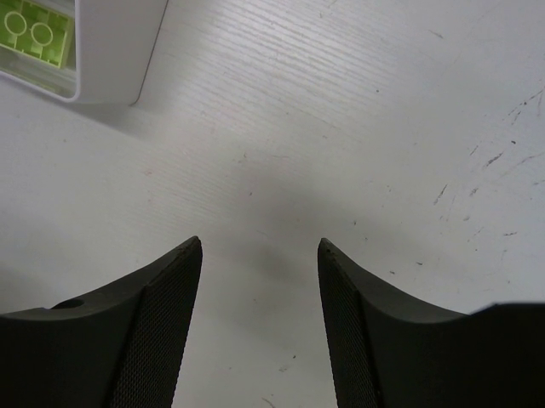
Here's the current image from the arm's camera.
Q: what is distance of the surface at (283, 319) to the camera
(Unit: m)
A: Somewhere near 0.277 m.
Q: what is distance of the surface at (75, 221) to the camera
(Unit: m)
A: Somewhere near 0.261 m.
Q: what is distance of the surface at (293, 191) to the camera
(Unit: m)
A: Somewhere near 0.250 m.
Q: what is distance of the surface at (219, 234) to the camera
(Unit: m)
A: Somewhere near 0.260 m.
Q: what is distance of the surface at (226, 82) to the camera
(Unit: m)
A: Somewhere near 0.232 m.
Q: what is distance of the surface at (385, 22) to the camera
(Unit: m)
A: Somewhere near 0.220 m.
